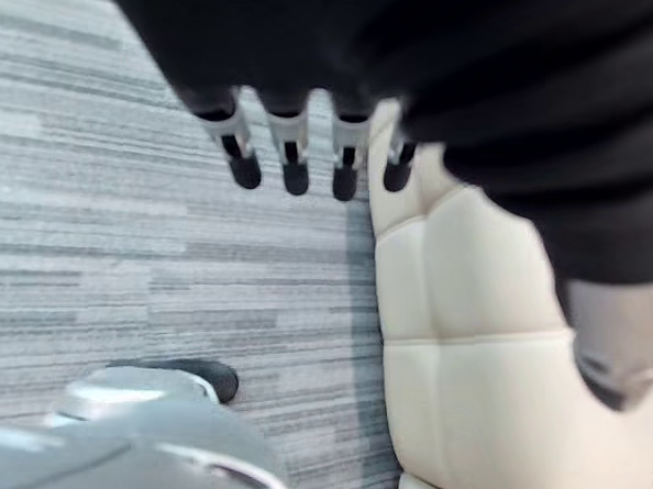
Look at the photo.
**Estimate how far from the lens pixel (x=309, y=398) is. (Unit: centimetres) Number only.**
55.3

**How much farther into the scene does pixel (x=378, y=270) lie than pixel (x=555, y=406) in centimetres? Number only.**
29.8

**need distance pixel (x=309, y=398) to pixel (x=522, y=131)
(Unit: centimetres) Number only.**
57.0

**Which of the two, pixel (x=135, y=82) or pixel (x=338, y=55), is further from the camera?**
pixel (x=135, y=82)

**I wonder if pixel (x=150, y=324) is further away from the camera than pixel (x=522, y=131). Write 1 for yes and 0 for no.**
1

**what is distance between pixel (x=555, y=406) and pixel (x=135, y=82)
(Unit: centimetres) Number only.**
73.5

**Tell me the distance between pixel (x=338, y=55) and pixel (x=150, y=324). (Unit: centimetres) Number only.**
53.2

